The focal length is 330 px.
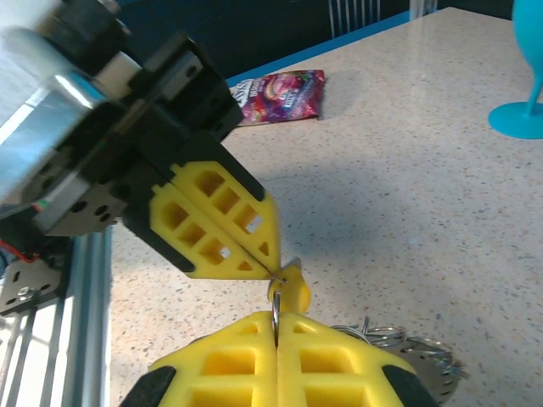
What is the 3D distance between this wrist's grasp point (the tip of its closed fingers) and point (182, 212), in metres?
0.071

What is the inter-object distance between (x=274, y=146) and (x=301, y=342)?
0.393m

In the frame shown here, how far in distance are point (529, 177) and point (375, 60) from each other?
0.343 metres

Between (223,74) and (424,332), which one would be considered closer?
(424,332)

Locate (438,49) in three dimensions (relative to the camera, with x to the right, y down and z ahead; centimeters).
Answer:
(27.5, -26.1, 54.6)

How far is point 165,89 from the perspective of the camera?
0.141m

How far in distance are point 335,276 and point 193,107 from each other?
0.625ft

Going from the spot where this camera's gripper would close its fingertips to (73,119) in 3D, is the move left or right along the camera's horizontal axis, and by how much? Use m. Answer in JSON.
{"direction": "left", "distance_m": 0.050}

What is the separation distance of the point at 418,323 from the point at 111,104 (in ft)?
0.796

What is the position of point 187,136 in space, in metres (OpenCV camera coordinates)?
(-0.035, -0.028, 0.135)

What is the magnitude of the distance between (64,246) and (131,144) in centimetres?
31.8

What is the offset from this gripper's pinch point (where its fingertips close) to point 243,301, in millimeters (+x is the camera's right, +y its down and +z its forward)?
(-27, 48, 197)

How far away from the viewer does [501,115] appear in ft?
1.264

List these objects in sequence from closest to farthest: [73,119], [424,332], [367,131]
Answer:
[73,119], [424,332], [367,131]

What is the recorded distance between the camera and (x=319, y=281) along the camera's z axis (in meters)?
0.287

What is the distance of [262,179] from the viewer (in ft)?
1.327

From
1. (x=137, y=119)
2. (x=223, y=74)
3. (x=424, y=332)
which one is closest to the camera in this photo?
(x=137, y=119)

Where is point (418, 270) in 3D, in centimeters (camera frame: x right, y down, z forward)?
(12.1, 5.2, 27.4)

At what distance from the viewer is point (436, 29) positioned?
60.5cm

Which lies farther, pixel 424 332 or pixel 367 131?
pixel 367 131

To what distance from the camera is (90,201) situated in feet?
0.456

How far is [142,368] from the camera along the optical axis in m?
0.266

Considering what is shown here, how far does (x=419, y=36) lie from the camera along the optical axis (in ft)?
1.970

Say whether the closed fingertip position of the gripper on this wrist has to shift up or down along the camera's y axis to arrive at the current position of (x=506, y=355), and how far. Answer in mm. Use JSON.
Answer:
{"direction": "down", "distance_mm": 63}

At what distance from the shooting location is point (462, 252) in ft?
0.907

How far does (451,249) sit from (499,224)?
0.051 metres

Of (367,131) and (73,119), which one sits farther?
(367,131)
